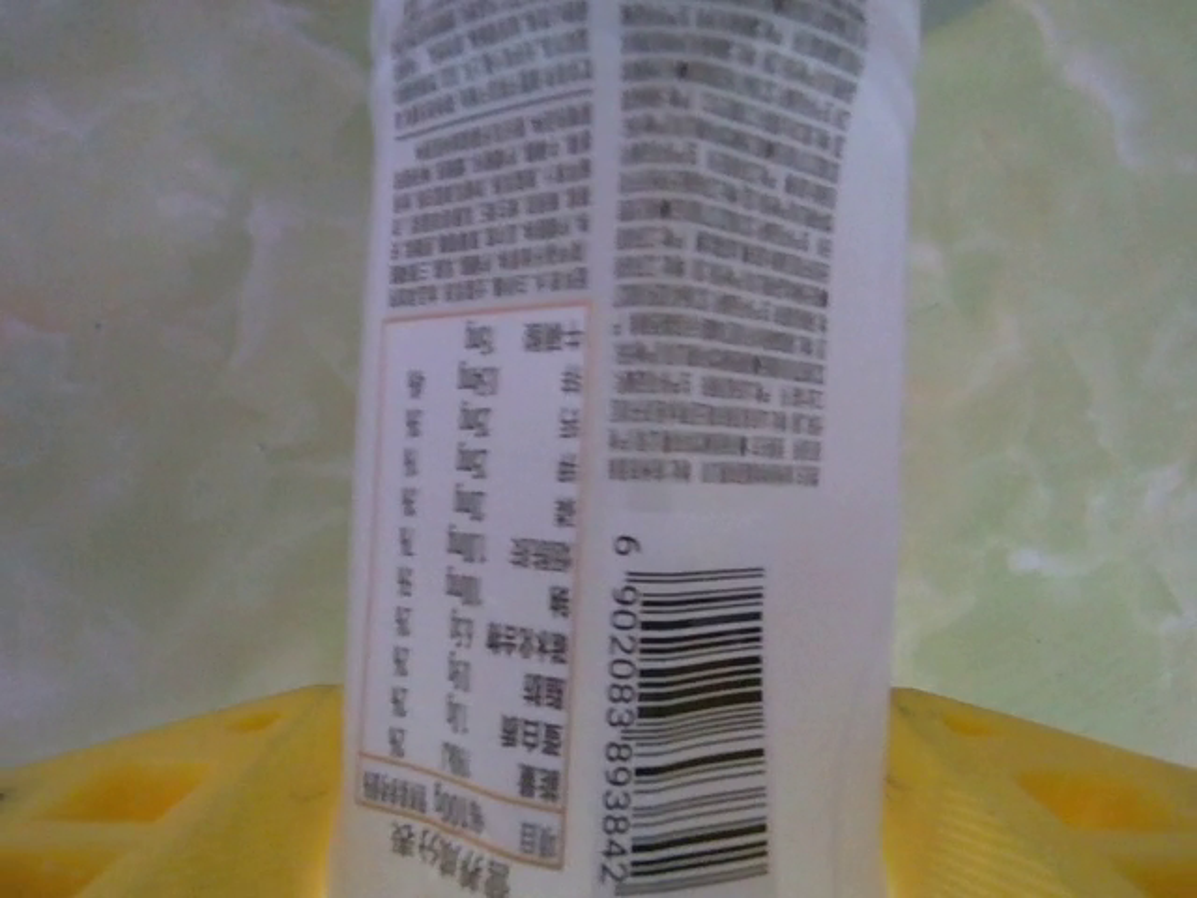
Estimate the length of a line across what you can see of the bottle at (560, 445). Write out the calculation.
Physical size ≈ 5.7 cm
Endpoints: (359, 436), (899, 461)
Size in the image = √((899 − 359)² + (461 − 436)²) = 541 px
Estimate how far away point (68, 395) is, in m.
0.117
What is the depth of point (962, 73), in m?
0.146
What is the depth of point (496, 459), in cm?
7.0
